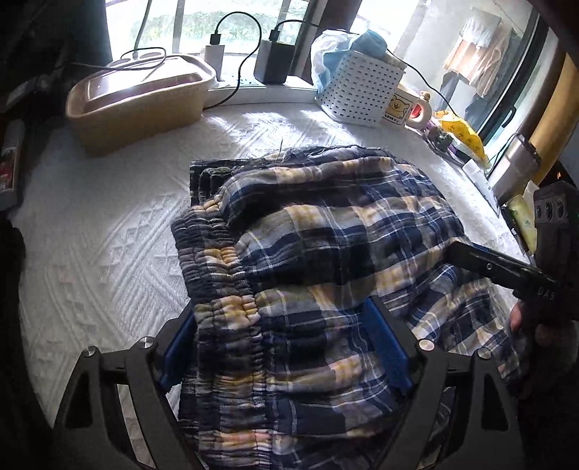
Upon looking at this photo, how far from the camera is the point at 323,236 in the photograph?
0.339 feet

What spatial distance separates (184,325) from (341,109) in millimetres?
316

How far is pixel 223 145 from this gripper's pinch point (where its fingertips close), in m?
0.156

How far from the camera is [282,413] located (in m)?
0.075

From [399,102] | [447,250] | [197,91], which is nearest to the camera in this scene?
[447,250]

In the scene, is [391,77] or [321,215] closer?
[321,215]

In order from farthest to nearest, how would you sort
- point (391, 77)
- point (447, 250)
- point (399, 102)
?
point (399, 102)
point (391, 77)
point (447, 250)

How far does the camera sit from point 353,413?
0.080m

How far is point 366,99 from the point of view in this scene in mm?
262

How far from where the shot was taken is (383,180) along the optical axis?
145mm

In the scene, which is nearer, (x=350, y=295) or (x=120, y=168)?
(x=350, y=295)

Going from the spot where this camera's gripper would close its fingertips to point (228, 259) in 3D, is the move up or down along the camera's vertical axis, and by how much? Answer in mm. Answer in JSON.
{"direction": "up", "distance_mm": 25}

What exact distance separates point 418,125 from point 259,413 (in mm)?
501

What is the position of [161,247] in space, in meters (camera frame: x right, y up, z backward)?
(-0.082, -0.006, -0.127)

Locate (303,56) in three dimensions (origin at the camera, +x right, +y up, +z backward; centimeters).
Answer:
(2.8, 33.7, -30.8)

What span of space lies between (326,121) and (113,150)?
0.885ft

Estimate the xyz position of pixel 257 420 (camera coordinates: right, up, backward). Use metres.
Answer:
(-0.013, -0.079, -0.071)

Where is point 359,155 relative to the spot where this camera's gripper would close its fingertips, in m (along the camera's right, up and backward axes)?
(0.049, 0.091, -0.008)

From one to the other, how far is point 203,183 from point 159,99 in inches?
4.53

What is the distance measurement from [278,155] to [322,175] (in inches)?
1.19

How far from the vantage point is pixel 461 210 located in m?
0.247

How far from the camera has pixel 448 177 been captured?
29.5 cm

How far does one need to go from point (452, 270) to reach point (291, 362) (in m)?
0.131

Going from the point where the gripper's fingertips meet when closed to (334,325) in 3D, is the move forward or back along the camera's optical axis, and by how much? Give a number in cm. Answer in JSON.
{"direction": "back", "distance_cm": 3.5}

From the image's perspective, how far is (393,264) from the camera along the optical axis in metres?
0.114

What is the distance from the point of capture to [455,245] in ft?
0.437

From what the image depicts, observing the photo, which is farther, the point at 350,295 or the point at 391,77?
the point at 391,77
